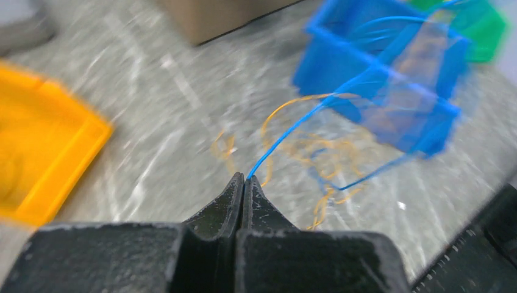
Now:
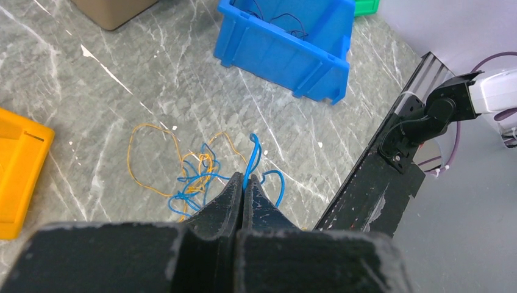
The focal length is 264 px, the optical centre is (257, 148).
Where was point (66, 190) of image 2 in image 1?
[108, 191]
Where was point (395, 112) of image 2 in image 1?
[512, 185]
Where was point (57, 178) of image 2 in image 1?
[103, 177]
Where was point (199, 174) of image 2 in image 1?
hidden
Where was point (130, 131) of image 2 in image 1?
[186, 145]
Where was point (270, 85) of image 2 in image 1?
[349, 124]
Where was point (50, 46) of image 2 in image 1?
[137, 53]
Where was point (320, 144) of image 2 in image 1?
[402, 205]
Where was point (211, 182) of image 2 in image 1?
hidden
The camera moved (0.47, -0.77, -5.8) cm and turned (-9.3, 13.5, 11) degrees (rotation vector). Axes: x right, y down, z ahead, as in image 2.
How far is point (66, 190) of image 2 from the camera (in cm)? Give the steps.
Match in image 1: (108, 191)
Lens distortion: small
Corrected for the turn = (108, 191) rotated by (9.3, -13.5, -11) degrees = (26, 190)
Disparity in x = 26 - 66 = -40 px
Pixels from centre = 26 - 257 = -231 px
Depth = (focal length × move right - pixels from centre × move ahead) / disparity = (264 × 0.47 - (-231) × (-5.8)) / (-40) = (124.08 - 1339.8) / (-40) = -1215.72 / (-40) = 30.4 cm
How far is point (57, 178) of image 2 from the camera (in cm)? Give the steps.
Match in image 1: (103, 177)
Lens distortion: small
Corrected for the turn = (103, 177) rotated by (9.3, -13.5, -11) degrees = (14, 176)
Disparity in x = 14 - 57 = -43 px
Pixels from centre = 14 - 257 = -243 px
Depth = (focal length × move right - pixels from centre × move ahead) / disparity = (264 × 0.47 - (-243) × (-5.8)) / (-43) = (124.08 - 1409.4) / (-43) = -1285.32 / (-43) = 29.9 cm
